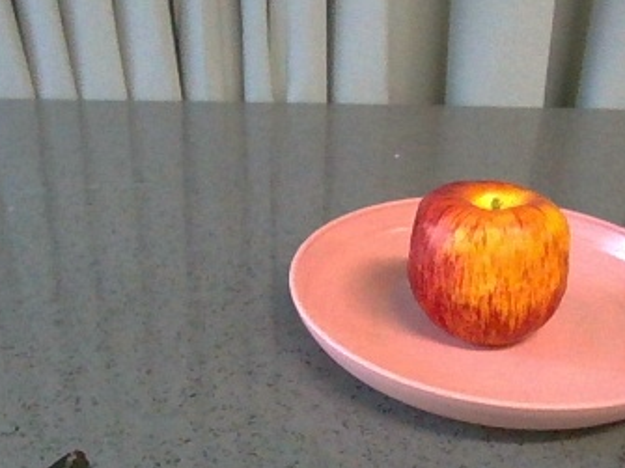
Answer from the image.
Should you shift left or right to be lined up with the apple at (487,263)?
right
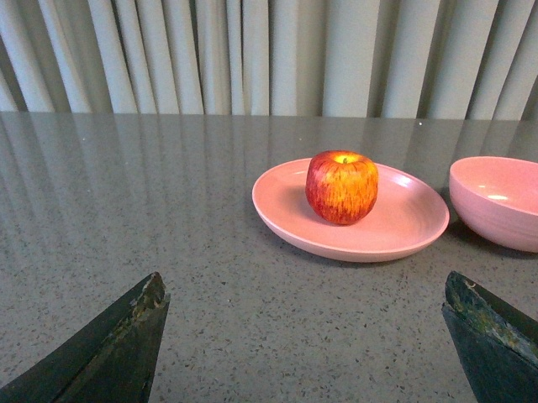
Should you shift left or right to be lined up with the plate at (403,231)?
right
